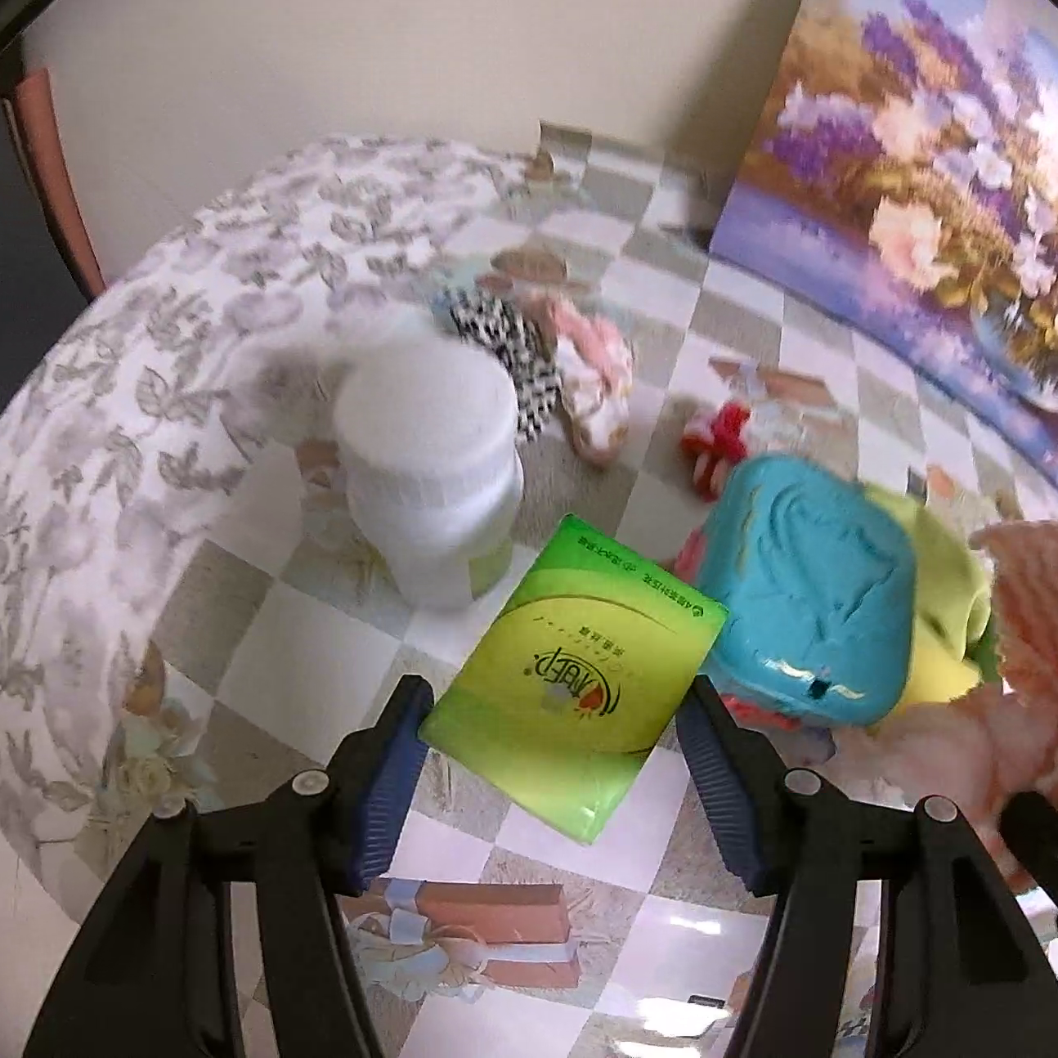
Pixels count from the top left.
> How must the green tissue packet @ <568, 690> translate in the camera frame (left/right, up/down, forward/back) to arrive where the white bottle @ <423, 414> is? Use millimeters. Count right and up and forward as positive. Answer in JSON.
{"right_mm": -36, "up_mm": 65, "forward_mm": 18}
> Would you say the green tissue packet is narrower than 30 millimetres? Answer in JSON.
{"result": false}
